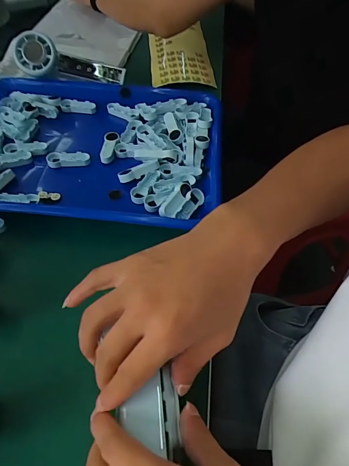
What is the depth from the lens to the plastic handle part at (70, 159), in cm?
40.4
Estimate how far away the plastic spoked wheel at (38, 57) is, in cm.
45.8
